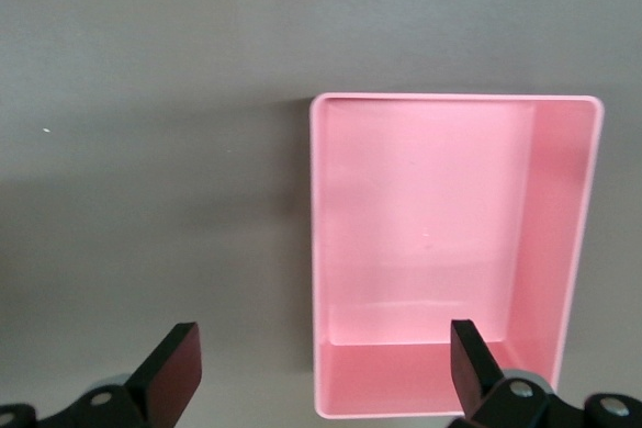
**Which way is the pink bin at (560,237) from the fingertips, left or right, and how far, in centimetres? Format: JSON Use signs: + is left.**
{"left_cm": -21.3}

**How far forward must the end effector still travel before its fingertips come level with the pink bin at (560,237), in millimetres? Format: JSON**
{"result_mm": 242}

